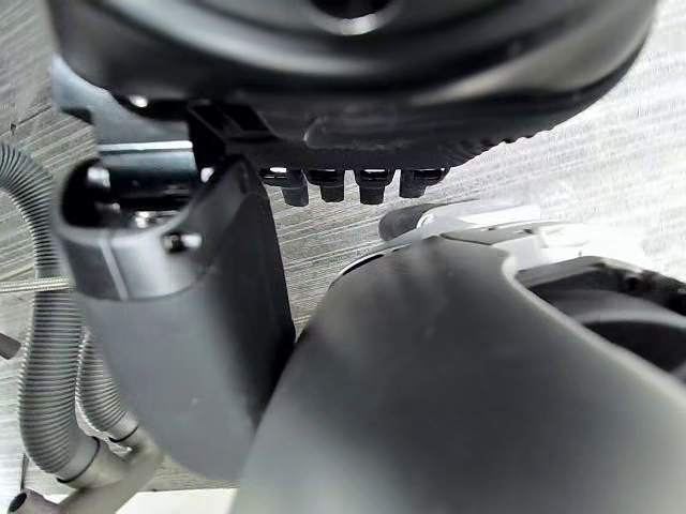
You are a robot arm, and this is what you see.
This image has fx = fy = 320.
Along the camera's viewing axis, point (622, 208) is 56.3 cm out.
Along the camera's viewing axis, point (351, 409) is 6.5 cm out.
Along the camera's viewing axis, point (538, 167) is 58.1 cm out.
